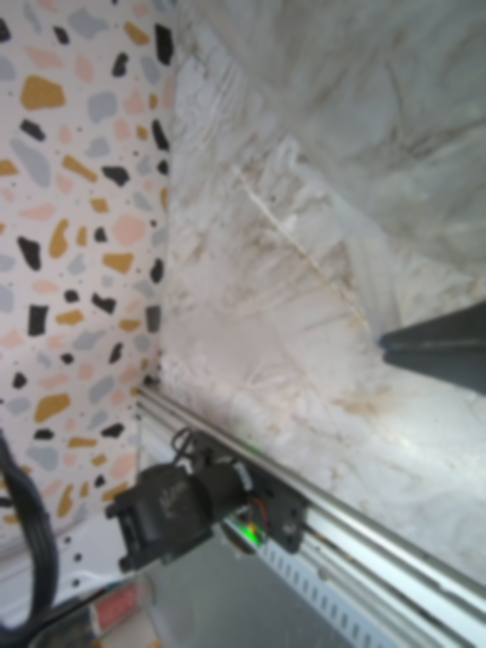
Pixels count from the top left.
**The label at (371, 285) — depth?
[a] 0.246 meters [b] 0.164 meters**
a

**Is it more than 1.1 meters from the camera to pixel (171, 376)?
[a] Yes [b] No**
b

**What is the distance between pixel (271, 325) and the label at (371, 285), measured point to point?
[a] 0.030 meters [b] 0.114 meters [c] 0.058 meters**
b

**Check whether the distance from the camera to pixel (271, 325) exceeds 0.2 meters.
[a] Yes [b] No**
a

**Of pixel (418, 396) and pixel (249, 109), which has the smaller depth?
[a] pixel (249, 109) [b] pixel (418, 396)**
b

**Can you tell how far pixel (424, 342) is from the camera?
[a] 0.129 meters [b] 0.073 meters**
b

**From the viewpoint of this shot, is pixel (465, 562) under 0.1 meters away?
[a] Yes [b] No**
b

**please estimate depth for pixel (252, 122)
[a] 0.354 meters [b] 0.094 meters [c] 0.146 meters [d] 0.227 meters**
a

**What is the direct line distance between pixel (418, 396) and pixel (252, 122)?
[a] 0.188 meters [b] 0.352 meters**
b

